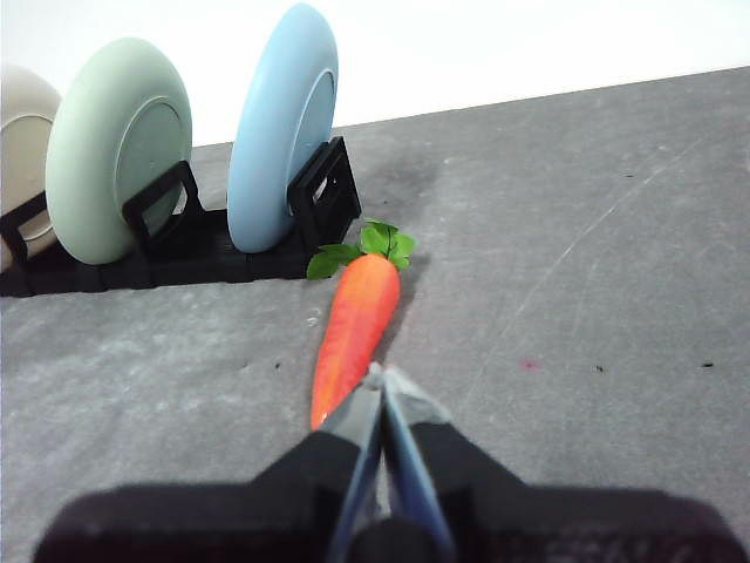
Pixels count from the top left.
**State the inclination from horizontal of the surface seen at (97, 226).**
57°

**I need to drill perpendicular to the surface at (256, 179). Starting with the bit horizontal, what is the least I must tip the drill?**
20°

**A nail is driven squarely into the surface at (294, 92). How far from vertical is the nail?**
78°

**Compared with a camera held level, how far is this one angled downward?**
32°

